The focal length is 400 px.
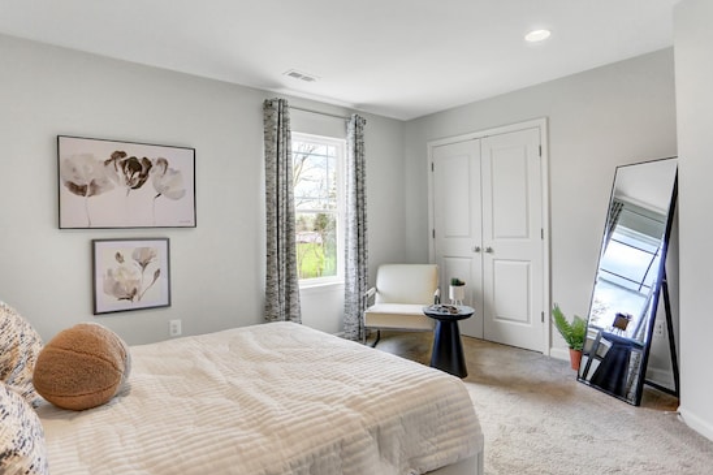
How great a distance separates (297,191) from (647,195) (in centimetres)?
304

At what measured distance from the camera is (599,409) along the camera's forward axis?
2.78 meters

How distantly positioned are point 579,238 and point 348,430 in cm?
319

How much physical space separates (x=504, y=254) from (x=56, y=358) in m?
3.89

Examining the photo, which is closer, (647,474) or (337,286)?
(647,474)

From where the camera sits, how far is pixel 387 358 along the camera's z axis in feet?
6.42

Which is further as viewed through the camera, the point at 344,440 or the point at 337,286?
the point at 337,286

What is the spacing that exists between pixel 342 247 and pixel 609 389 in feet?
9.02

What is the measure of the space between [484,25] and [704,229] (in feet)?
5.98

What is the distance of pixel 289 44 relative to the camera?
2921 millimetres

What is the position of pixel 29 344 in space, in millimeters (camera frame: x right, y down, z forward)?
(-1241, 404, 1497)

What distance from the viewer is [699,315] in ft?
8.13

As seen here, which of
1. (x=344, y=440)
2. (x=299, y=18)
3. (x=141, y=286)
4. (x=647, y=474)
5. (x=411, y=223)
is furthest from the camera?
(x=411, y=223)

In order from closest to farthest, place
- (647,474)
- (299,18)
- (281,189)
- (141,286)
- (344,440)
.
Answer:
(344,440) → (647,474) → (299,18) → (141,286) → (281,189)

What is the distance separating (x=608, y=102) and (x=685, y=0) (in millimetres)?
1059

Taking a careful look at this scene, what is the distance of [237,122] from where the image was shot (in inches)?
144

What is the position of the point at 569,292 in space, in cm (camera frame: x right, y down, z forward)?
(195, 50, 380)

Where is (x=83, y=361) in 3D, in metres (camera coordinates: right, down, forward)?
(-0.98, 0.44, 1.42)

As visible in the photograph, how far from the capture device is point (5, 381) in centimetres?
135

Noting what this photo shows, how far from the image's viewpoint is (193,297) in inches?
134

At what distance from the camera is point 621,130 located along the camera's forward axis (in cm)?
345

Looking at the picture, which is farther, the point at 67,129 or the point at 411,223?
the point at 411,223

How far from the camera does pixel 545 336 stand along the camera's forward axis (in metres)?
3.96
